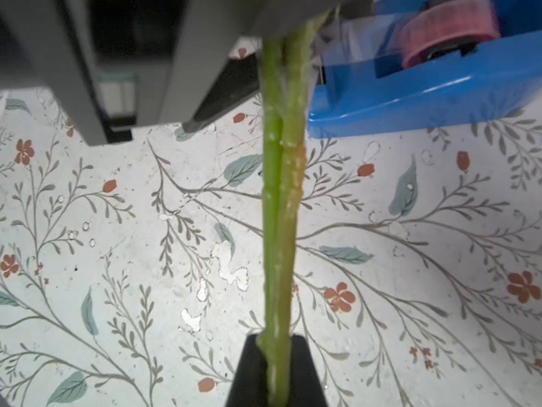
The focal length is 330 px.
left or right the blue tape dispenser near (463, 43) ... Right
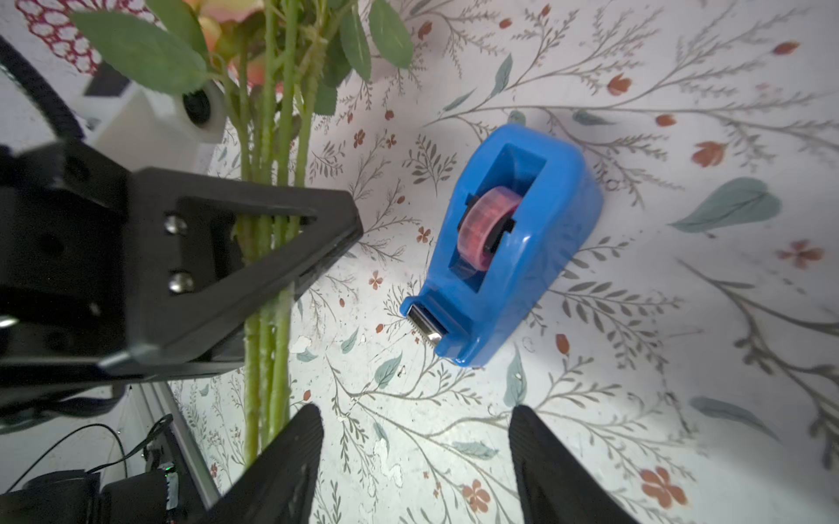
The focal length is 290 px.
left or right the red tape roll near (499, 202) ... Right
